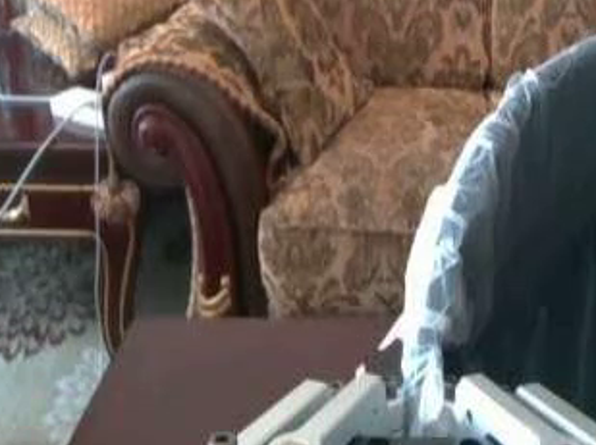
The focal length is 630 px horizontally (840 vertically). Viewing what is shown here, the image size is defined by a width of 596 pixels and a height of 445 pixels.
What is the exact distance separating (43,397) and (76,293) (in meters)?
0.311

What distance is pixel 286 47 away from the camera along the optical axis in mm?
1440

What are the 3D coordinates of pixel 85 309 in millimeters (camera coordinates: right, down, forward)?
(-588, 179, 1875)

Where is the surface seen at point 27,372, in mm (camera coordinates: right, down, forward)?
(-684, 285, 1735)

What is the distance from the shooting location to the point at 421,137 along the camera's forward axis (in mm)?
1466

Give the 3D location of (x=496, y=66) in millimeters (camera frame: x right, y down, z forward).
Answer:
(560, -330, 1702)

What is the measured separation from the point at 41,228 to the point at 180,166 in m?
0.421

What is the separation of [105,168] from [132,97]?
0.190 metres

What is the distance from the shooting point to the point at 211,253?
4.684ft

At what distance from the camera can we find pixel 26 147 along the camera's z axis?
5.060 ft

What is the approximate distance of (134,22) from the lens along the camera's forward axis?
5.574 ft

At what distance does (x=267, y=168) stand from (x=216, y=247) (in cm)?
16.9

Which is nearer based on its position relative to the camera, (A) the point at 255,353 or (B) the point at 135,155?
(A) the point at 255,353

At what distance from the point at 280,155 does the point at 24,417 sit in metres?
0.794

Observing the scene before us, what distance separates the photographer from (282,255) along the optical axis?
1.362 m

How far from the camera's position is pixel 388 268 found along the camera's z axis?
131.0 cm

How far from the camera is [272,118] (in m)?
1.421

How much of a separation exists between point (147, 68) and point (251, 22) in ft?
0.794

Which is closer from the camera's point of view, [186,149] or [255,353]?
[255,353]

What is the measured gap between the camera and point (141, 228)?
4.971 ft
